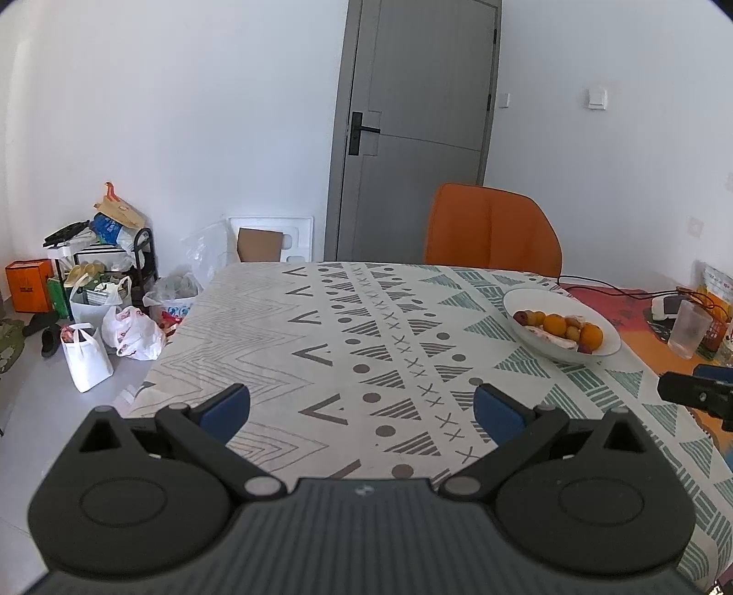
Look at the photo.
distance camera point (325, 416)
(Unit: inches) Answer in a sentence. The z-distance from the camera to point (325, 416) is 11.8 in.
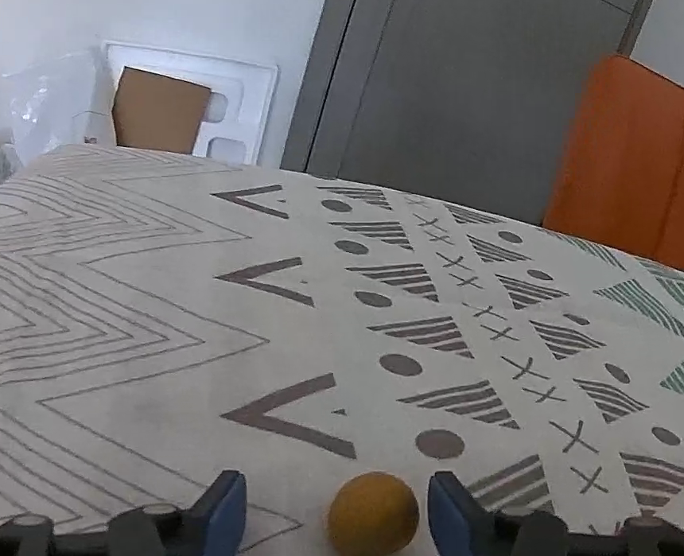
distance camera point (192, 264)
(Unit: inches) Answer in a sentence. The z-distance from the camera to point (192, 264) is 10.5 in.
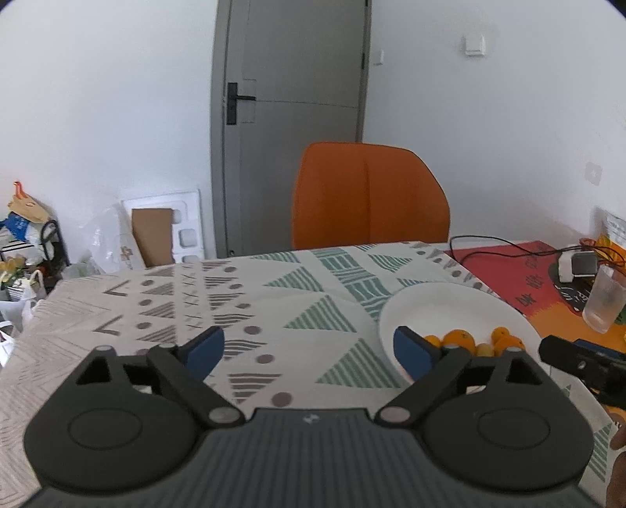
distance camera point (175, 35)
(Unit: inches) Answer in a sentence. The z-distance from the camera to point (175, 35) is 40.3 in.
